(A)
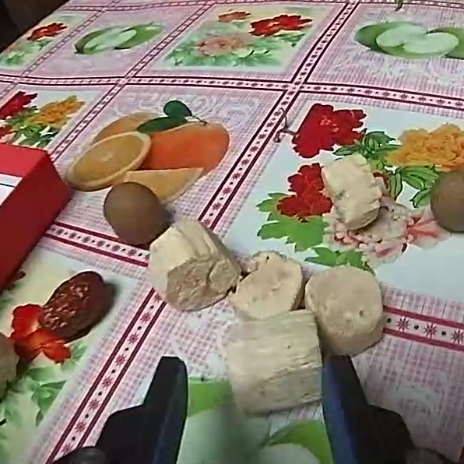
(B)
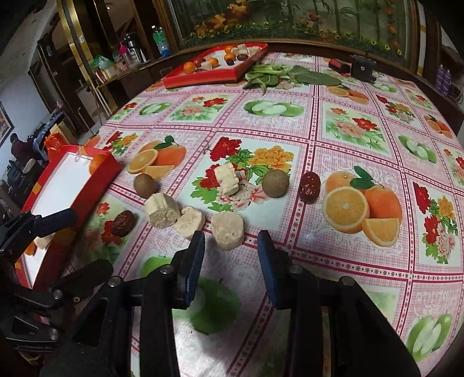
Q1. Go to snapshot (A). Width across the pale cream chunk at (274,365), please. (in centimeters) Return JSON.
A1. {"answer_cm": 3}

